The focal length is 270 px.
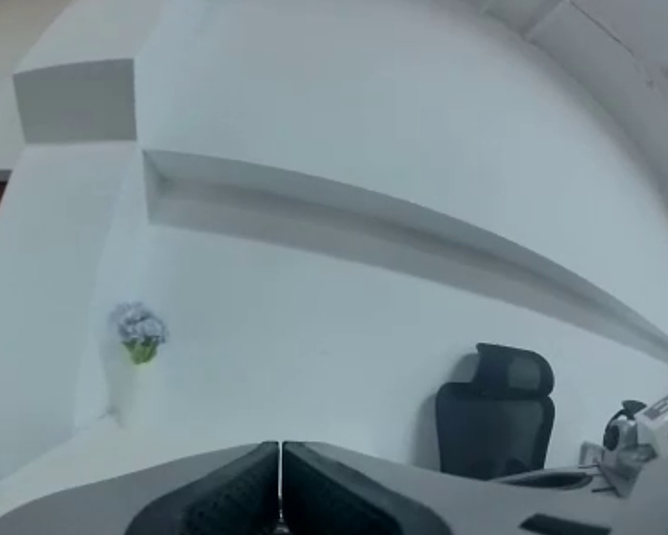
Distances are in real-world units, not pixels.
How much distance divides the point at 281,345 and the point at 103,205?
58.7 cm

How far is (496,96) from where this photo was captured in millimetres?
1050

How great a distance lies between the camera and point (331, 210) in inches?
34.19

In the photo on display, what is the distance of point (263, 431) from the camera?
0.649 m

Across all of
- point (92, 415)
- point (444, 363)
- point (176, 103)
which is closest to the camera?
point (92, 415)

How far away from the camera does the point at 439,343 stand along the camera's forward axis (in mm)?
883

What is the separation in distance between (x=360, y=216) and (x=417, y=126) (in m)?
0.344

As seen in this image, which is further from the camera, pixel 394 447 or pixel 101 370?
pixel 394 447

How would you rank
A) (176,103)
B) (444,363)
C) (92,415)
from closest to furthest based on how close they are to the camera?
(92,415) → (176,103) → (444,363)

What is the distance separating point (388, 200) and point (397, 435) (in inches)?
28.25

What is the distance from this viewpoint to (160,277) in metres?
0.661

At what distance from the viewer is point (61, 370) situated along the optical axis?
14.89 inches

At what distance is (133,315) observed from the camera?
1.685 ft

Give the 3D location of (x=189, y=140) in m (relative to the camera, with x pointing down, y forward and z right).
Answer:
(-0.342, 0.618, -0.357)

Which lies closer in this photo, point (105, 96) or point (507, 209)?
point (105, 96)

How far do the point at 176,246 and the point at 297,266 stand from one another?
357 millimetres

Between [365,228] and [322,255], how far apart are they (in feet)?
0.578

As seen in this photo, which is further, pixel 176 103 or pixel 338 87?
pixel 338 87

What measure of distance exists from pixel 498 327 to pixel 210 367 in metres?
1.026

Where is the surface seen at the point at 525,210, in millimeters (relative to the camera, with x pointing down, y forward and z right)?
(-218, 925, 695)

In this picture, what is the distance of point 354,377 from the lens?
769 millimetres

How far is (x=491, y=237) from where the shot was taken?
87.4 centimetres

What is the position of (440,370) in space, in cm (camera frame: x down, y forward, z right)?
(33.5, 86.5, 36.9)
